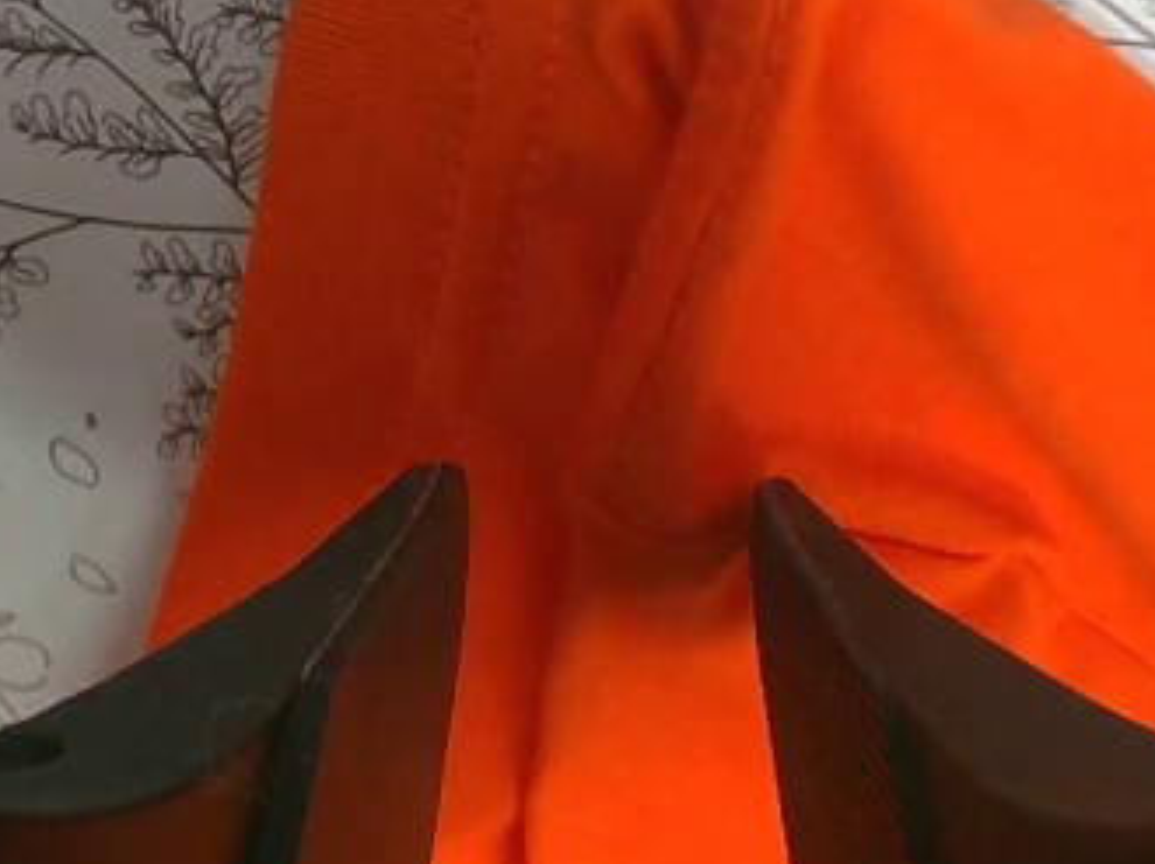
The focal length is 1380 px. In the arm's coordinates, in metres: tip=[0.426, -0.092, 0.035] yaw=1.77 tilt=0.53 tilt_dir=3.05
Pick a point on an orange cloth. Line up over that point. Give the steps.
Orange cloth: pixel (687, 180)
Spot straight below the gripper: (590, 486)
Offset right in the picture ≈ 0.009 m
Offset up in the picture ≈ 0.036 m
Picture right, in the arm's axes = (cos(yaw), sin(yaw)) = (cos(1.77), sin(1.77)) = (-0.198, 0.980)
Picture up, in the arm's axes = (-sin(yaw), cos(yaw)) = (-0.980, -0.198)
Move = offset right × picture right + offset up × picture up = 0.009 × (-0.198, 0.980) + 0.036 × (-0.980, -0.198) = (-0.037, 0.002) m
New position = tip + move = (0.426, -0.092) + (-0.037, 0.002) = (0.389, -0.090) m
Distance to move = √((-0.037)² + 0.002²) = 0.037 m
Lined up already (within 0.02 m)? 0.037 ≥ 0.02, so no
